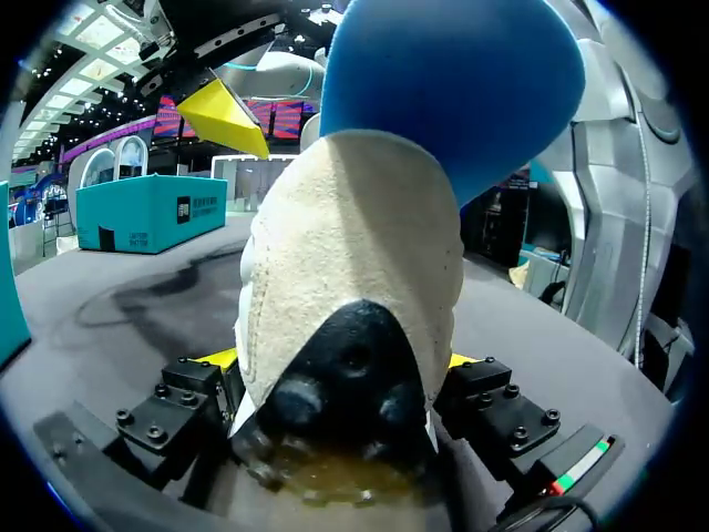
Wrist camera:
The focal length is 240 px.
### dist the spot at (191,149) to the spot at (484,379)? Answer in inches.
244.1

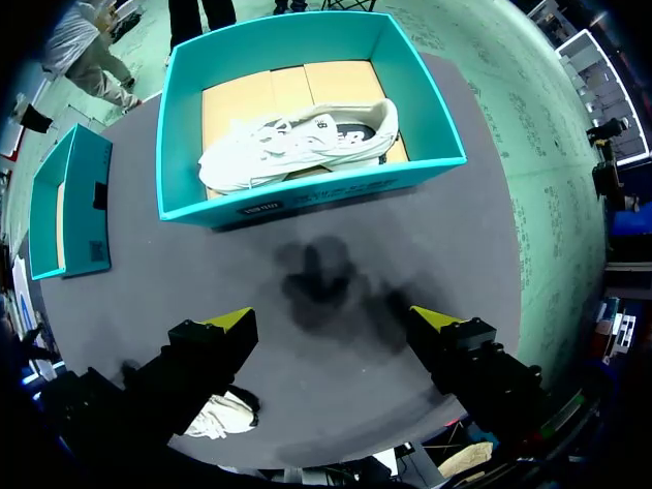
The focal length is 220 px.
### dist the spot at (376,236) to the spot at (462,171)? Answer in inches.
9.3

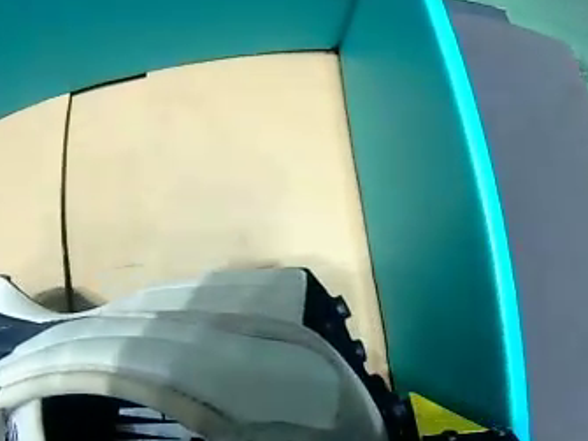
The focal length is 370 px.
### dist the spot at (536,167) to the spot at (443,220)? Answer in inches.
8.2

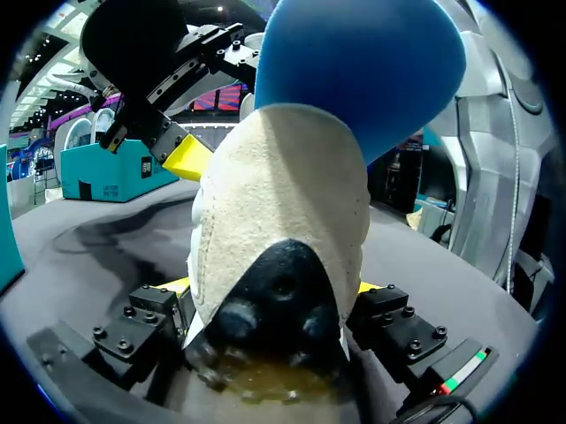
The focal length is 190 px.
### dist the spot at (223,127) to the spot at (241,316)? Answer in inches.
213.4

